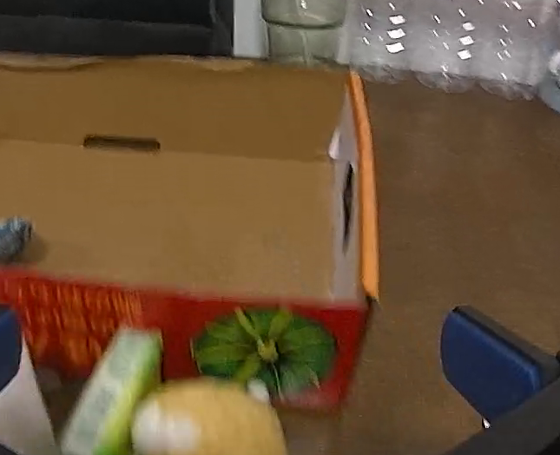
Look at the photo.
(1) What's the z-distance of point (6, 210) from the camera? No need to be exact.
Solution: 16 inches
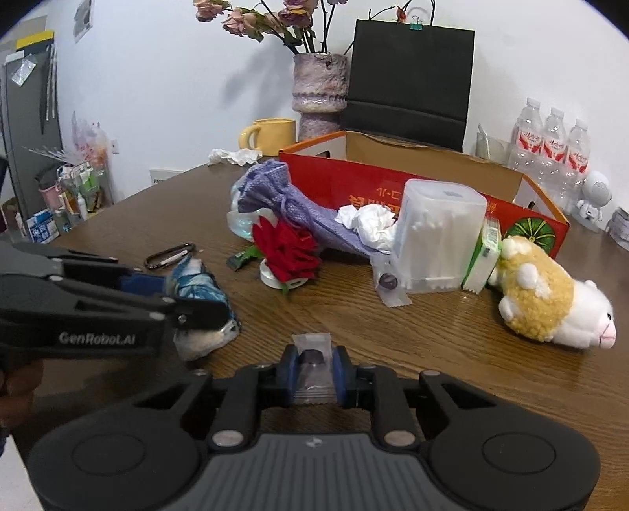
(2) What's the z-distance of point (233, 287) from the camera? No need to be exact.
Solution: 9 inches
